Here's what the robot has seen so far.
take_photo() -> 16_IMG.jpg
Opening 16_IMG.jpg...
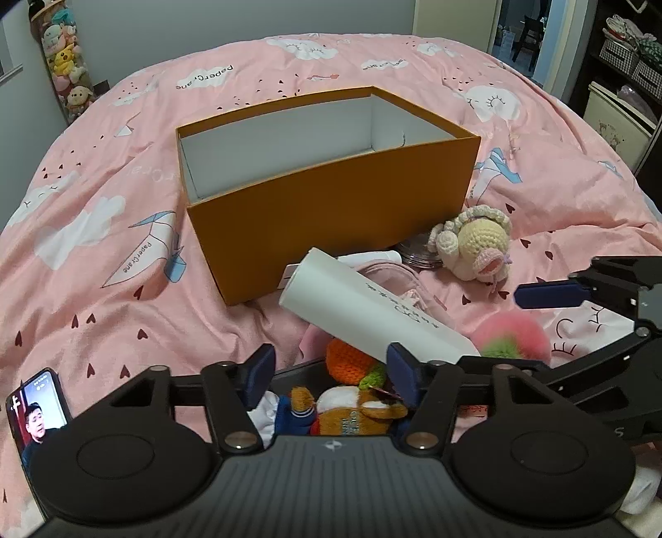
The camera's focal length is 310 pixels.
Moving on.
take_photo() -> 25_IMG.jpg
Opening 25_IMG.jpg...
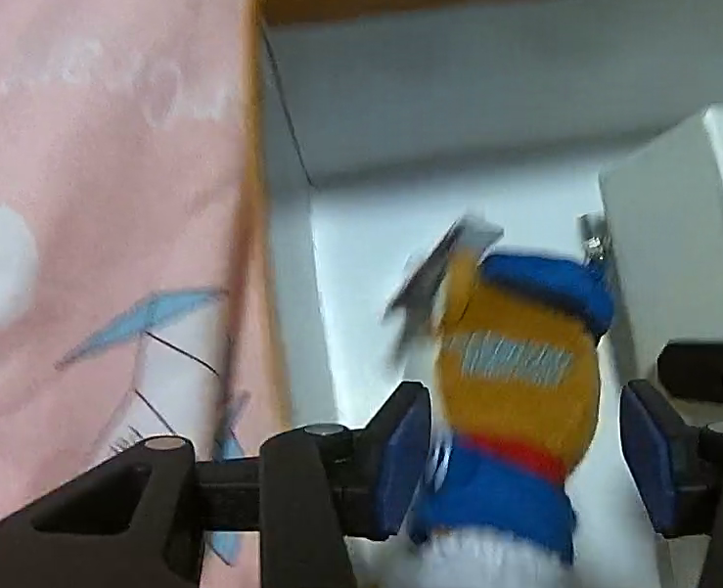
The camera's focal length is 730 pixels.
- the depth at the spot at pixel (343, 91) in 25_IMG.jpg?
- 23.8 centimeters
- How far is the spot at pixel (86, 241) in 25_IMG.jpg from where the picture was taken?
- 23.9 centimeters
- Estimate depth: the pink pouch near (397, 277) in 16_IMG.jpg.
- 25.4 centimeters
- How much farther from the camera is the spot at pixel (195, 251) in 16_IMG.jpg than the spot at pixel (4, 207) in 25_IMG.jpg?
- 11.6 centimeters
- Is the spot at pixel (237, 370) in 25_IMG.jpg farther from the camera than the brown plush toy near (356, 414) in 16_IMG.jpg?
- Yes
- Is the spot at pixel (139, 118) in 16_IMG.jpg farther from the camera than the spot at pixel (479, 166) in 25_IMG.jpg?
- Yes
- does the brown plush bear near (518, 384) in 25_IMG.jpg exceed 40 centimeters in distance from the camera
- No
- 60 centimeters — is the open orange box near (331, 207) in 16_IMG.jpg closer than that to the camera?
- Yes
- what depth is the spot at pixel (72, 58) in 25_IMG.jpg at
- 24.1 centimeters
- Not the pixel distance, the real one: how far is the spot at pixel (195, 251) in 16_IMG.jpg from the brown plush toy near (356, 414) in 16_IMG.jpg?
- 26.8 centimeters
